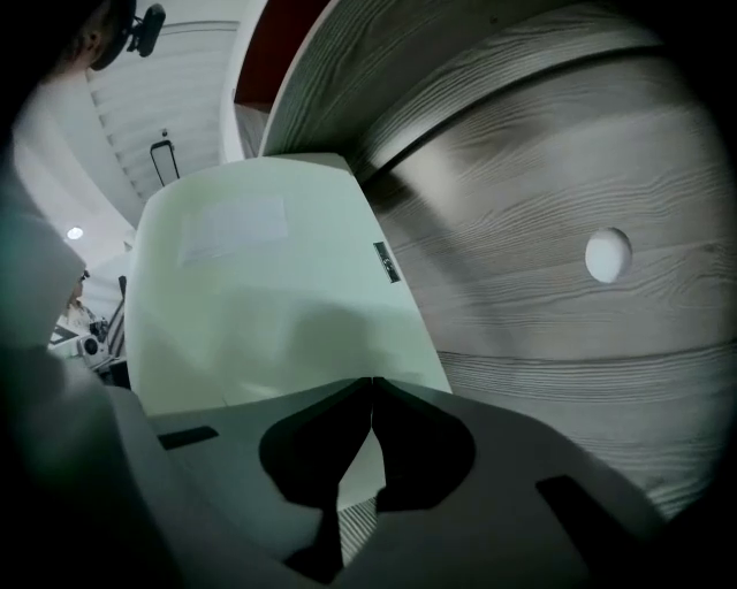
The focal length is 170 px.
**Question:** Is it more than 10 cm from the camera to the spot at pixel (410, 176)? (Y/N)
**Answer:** Y

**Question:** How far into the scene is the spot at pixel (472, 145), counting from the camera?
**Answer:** Looks like 11.9 cm.

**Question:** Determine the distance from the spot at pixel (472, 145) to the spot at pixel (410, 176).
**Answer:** Estimated: 7.6 cm.

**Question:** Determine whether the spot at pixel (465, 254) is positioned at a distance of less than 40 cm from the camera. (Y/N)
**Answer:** Y

